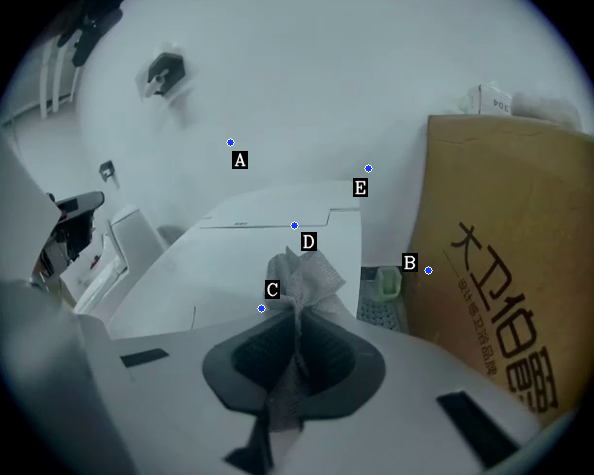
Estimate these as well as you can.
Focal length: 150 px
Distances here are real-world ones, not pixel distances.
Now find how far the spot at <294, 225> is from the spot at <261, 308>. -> about 5.4 in
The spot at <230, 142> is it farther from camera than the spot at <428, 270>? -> yes
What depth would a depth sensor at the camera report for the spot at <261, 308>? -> about 5.5 in
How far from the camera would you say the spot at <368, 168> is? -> about 15.4 in
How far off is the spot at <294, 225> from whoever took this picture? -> about 9.4 in
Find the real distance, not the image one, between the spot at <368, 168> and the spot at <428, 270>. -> about 14.3 in
